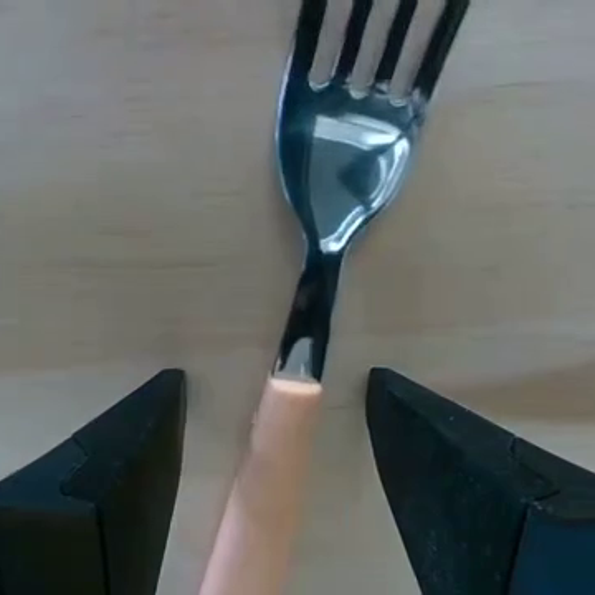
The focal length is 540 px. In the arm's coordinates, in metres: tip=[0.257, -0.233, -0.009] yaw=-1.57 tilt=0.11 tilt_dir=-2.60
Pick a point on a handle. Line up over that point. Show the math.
Handle: pixel (247, 571)
Where the gripper would land: (283, 395)
Error right in the picture ≈ -0.007 m
Error up in the picture ≈ -0.047 m
Picture right, in the arm's axes = (cos(yaw), sin(yaw)) = (cos(-1.57), sin(-1.57)) = (0.001, -1.000)
Picture up, in the arm's axes = (-sin(yaw), cos(yaw)) = (1.000, 0.001)
Move = error right × picture right + error up × picture up = -0.007 × (0.001, -1.000) + (-0.047) × (1.000, 0.001) = (-0.047, 0.007) m
New position = tip + move = (0.257, -0.233) + (-0.047, 0.007) = (0.210, -0.226) m
Length of the move = √((-0.047)² + 0.007²) = 0.048 m
Lined up already (within 0.02 m)? 0.048 ≥ 0.02, so no
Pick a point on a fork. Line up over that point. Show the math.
Fork: pixel (349, 124)
Where the gripper would land: (283, 395)
Error right in the picture ≈ 0.010 m
Error up in the picture ≈ 0.053 m
Picture right, in the arm's axes = (cos(yaw), sin(yaw)) = (cos(-1.57), sin(-1.57)) = (0.001, -1.000)
Picture up, in the arm's axes = (-sin(yaw), cos(yaw)) = (1.000, 0.001)
Move = error right × picture right + error up × picture up = 0.010 × (0.001, -1.000) + 0.053 × (1.000, 0.001) = (0.053, -0.010) m
New position = tip + move = (0.257, -0.233) + (0.053, -0.010) = (0.310, -0.243) m
Length of the move = √(0.053² + (-0.010)²) = 0.054 m
Lined up already (within 0.02 m)? 0.054 ≥ 0.02, so no
